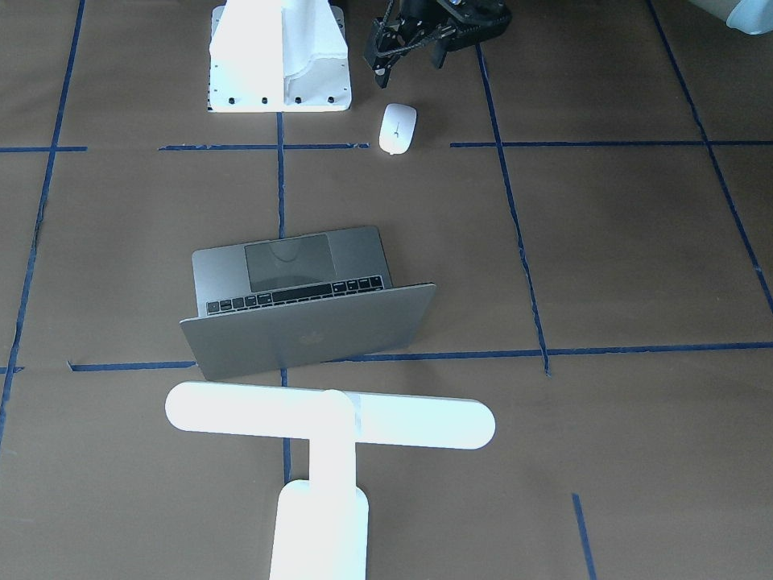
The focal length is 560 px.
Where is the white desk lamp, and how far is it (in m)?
(320, 520), 0.423 m
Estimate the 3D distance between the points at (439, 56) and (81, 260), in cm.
62.3
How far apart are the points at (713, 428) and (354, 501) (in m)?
0.678
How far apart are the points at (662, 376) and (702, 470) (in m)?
0.140
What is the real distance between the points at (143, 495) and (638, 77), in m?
1.177
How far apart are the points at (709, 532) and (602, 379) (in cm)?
23.7
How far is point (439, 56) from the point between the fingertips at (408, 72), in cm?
4.7
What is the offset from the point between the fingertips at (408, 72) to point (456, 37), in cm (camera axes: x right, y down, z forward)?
2.4, 3.2, -17.6
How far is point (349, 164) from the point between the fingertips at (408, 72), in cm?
23.8
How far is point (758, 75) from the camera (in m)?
1.128
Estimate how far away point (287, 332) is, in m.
0.697
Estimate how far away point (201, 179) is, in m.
0.964
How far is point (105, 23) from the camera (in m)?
1.100
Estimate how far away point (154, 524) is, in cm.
73.7
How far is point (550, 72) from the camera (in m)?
1.106
